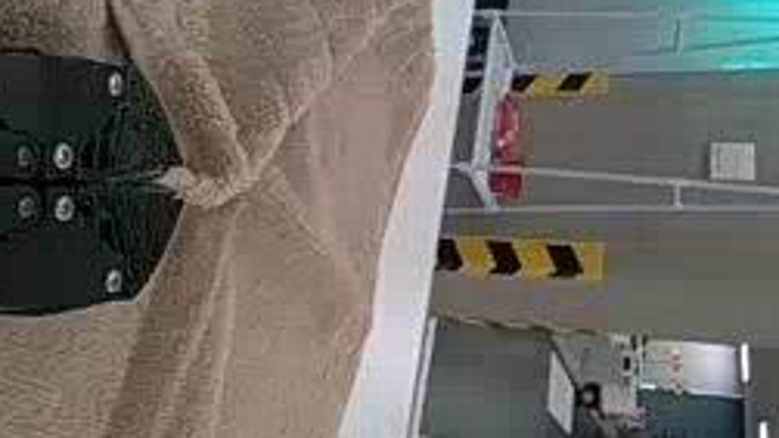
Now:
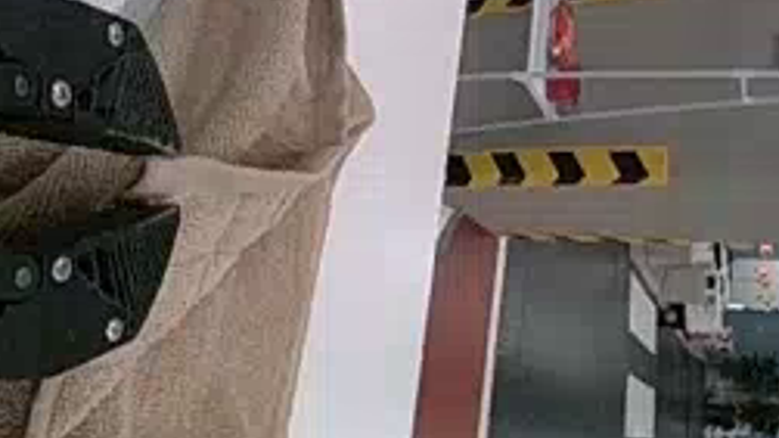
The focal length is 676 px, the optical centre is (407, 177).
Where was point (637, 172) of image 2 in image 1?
[573, 266]
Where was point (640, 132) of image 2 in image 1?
[579, 228]
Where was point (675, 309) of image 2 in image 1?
[591, 389]
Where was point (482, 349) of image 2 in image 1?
hidden
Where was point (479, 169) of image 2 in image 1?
hidden
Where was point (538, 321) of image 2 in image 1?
[462, 403]
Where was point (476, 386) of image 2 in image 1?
out of view
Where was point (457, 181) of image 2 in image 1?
hidden
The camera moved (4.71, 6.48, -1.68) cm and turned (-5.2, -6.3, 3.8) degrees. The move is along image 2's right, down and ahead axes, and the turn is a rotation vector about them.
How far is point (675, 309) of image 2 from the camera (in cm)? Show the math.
In image 1: (591, 389)
Lens distortion: small
Corrected for the turn = (591, 389) rotated by (5.2, 6.3, -3.8) degrees = (680, 315)
Disparity in y = 315 - 309 = 6 px, too small to triangulate
Estimated depth ≈ 836.0 cm
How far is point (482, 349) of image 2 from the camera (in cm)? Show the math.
In image 1: hidden, so can't triangulate
Estimated depth ≈ 295.8 cm
